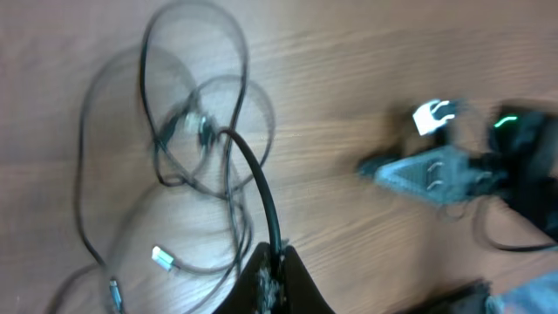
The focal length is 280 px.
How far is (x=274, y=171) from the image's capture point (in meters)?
0.389

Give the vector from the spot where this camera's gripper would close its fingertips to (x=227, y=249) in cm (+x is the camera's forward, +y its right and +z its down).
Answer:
(29.0, -7.1, 9.0)

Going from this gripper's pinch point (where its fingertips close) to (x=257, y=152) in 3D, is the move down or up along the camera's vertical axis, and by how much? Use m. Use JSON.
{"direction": "up", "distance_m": 0.041}

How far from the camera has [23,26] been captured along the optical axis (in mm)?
275

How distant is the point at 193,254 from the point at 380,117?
33.3 centimetres

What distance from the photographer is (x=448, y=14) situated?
44.4 centimetres

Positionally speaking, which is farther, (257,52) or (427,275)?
(427,275)

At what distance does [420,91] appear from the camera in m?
0.451

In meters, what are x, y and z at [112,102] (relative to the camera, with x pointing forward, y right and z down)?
(0.310, -0.186, -0.061)

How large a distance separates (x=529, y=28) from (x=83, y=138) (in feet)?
2.403

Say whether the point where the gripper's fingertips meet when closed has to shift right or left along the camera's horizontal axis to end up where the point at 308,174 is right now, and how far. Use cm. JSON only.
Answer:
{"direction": "right", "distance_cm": 4.1}

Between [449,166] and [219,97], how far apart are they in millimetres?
281

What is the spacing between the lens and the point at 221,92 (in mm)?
348

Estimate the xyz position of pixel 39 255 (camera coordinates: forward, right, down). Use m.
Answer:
(0.311, -0.267, 0.109)

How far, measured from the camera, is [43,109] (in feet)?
0.953

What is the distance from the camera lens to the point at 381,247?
47.9 cm

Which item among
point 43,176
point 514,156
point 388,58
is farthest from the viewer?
point 388,58

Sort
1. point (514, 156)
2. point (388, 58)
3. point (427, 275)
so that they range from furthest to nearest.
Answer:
point (427, 275)
point (388, 58)
point (514, 156)

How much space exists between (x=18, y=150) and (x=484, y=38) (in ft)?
2.218

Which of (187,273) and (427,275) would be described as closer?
(187,273)

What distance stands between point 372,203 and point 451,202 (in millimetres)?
139

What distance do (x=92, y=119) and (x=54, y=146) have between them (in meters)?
0.048

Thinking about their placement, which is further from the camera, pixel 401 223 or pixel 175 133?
pixel 401 223

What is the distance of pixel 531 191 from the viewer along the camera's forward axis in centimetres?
31.7

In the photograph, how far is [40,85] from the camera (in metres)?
0.287

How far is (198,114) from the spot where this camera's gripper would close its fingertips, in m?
0.280

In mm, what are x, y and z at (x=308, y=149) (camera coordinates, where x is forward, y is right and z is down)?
(401, 40, -12)
